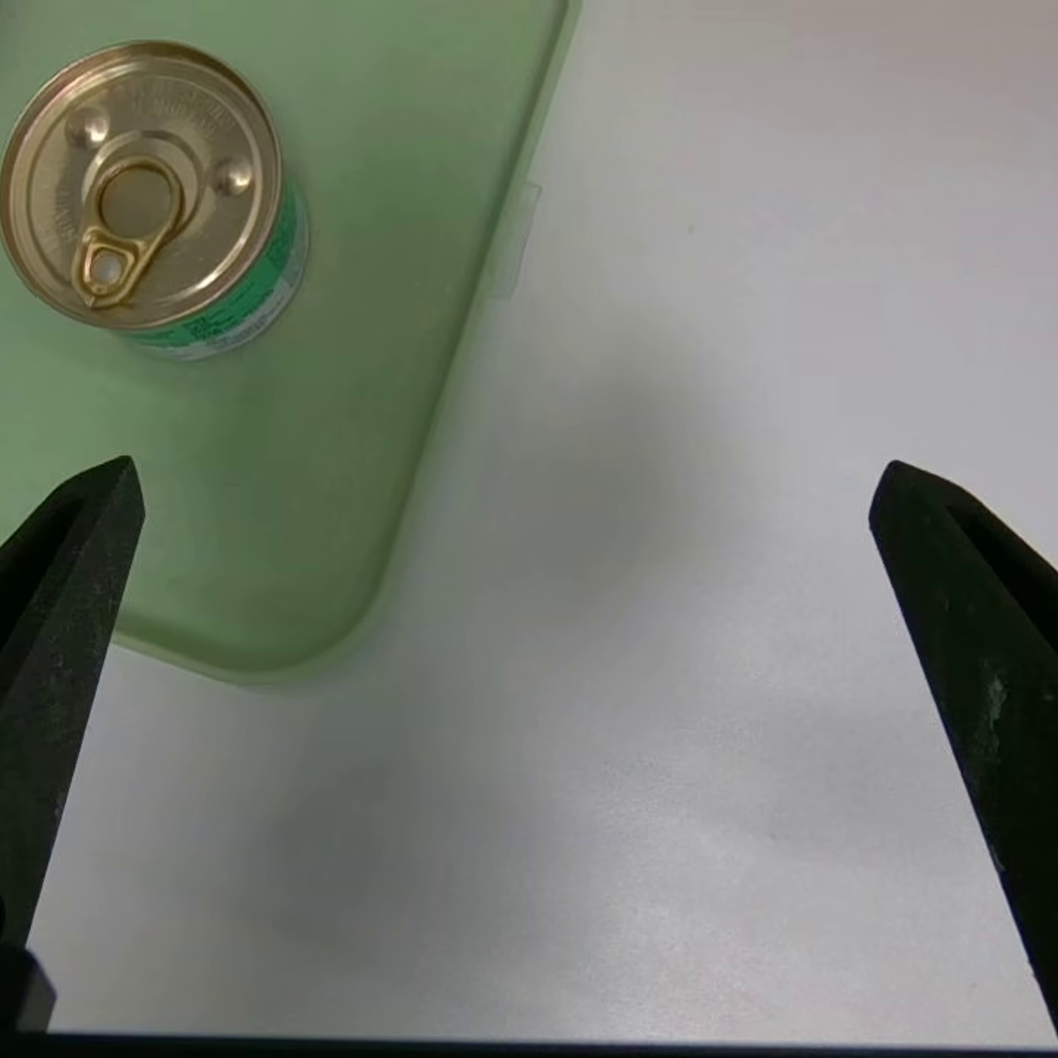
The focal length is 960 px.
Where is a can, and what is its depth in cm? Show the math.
Location: (155, 218)
Endpoints: (104, 326), (219, 62)
Span in the image = √((219 - 104)² + (326 - 62)²) = 288 px
Physical span ≈ 6.3 cm
Depth = focal length · physical span / span in the image = 960 · 6.3 / 288 = 21.0 cm
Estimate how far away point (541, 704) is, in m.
0.228
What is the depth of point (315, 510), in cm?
23.6
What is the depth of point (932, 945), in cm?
21.4
